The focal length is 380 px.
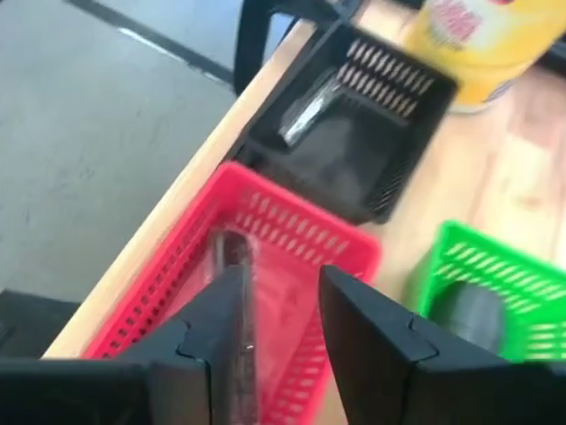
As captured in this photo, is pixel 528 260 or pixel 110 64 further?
pixel 110 64

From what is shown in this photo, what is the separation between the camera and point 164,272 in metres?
0.221

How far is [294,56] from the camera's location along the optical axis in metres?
0.357

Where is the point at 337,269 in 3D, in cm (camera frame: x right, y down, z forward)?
(1.5, 1.5, 10.5)

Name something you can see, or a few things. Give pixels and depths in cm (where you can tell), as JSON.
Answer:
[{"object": "slim silvery sachet", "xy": [230, 255], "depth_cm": 25.7}, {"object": "red plastic mesh tray", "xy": [337, 241]}]

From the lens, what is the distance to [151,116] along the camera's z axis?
1.286 metres

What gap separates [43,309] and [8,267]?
0.621 metres

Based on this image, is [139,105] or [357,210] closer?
[357,210]

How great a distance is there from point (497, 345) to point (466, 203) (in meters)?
0.128

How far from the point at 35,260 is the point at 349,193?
1.041m

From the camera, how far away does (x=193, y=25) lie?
58.96 inches

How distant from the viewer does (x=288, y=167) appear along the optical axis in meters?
0.252

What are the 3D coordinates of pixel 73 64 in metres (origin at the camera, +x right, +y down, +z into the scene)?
(-0.757, -0.536, 1.321)

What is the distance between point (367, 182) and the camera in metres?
0.317

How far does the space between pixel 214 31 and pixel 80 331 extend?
150.7 cm

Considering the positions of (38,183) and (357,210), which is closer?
(357,210)

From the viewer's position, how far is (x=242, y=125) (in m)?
0.320

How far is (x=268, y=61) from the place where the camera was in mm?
356
